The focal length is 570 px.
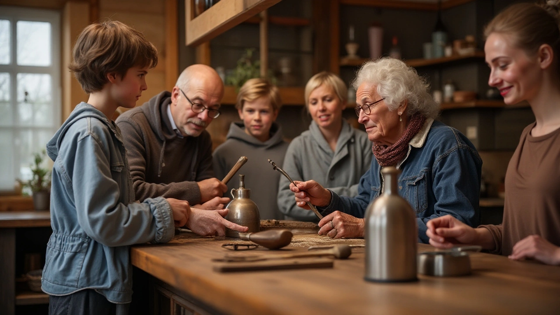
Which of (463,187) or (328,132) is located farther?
(328,132)

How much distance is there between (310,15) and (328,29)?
244 millimetres

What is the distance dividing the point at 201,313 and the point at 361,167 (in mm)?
1918

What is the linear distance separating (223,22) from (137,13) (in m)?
2.79

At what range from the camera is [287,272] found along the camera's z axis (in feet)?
4.69

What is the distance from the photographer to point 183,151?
114 inches

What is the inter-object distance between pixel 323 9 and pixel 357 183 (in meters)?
3.04

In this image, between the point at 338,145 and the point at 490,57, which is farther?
the point at 338,145

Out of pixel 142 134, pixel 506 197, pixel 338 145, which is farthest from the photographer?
pixel 338 145

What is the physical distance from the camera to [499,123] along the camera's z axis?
5879 millimetres

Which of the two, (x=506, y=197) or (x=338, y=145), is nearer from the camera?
(x=506, y=197)

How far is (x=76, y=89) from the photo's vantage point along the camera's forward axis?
4918 millimetres

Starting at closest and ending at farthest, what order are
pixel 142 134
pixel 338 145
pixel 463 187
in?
pixel 463 187 < pixel 142 134 < pixel 338 145

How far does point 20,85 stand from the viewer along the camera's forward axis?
16.8ft

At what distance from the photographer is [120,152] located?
1.96 metres

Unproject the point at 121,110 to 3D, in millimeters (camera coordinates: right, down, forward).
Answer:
(-1054, -316, 3814)

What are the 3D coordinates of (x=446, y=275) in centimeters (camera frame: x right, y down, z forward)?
(40, 28, 137)

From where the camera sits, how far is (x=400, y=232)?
1.24 metres

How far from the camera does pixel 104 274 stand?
186 centimetres

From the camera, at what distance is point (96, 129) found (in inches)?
71.8

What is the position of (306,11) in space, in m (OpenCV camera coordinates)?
(0.27, -1.52, 5.95)

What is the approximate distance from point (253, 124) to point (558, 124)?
2220 millimetres

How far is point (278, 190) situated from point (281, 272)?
2150 millimetres
